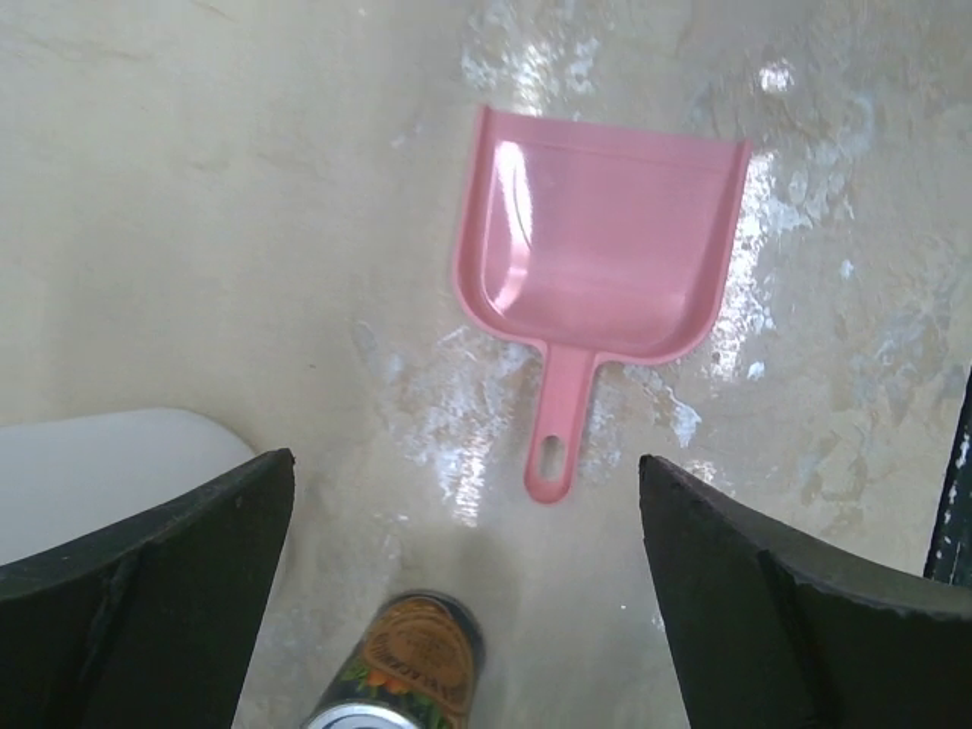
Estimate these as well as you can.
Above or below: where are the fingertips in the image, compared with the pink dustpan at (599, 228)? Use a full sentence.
The fingertips appear below the pink dustpan at (599, 228) in the image.
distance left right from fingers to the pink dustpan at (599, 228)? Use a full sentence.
Compared with the fingertips, the pink dustpan at (599, 228) sits off to the side by 6.7 cm right.
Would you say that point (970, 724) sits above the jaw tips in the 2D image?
No.
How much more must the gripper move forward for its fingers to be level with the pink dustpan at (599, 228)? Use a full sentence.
The remaining forward travel before the fingers are even with the pink dustpan at (599, 228) is 19.5 cm.
